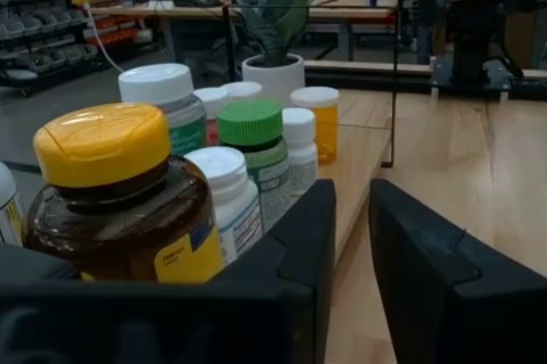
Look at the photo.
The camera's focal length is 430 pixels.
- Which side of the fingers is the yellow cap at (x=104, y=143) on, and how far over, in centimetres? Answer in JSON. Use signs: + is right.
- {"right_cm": -8.5}
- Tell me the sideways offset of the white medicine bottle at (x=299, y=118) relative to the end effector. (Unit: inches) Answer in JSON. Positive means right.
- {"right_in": -1.0}
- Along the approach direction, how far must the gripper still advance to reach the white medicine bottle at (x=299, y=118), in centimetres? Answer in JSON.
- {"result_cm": 20.6}
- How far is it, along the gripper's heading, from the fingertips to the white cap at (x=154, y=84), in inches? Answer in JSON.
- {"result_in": 7.7}
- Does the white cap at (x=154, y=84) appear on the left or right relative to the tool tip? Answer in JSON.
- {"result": "left"}
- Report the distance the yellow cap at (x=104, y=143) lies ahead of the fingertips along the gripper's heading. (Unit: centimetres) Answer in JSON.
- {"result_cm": 4.2}
